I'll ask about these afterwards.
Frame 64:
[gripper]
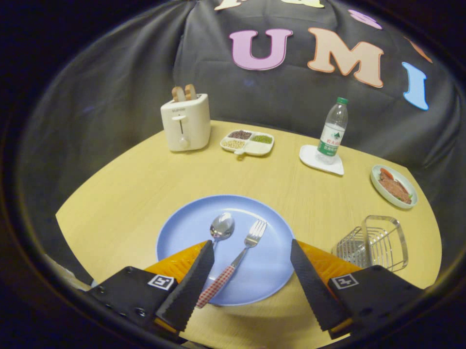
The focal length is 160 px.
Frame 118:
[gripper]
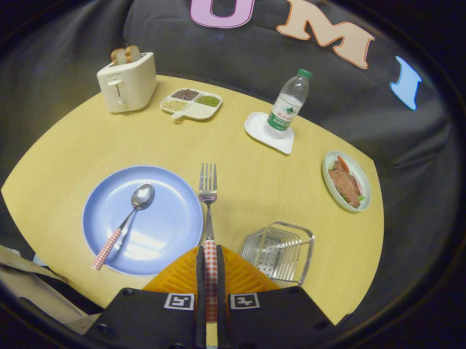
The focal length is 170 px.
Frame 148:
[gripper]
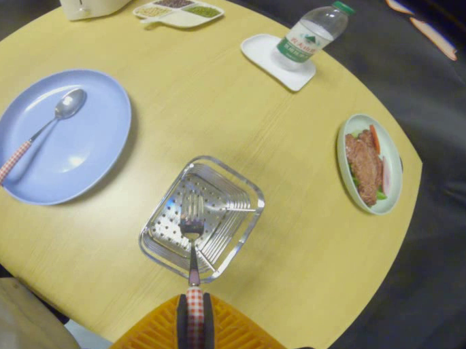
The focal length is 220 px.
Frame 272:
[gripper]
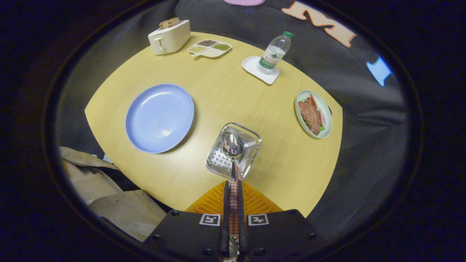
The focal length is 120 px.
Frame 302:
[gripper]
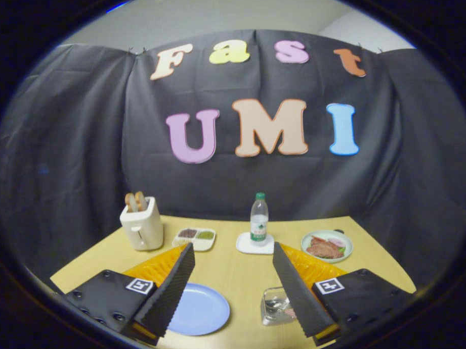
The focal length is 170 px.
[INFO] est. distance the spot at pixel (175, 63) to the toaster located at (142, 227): 1029mm.
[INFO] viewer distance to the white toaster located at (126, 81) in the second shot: 292mm.
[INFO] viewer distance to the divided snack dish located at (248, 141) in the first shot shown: 490mm.
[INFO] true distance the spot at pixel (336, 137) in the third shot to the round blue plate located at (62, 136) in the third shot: 432mm.
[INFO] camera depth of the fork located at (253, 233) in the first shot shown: 238mm.
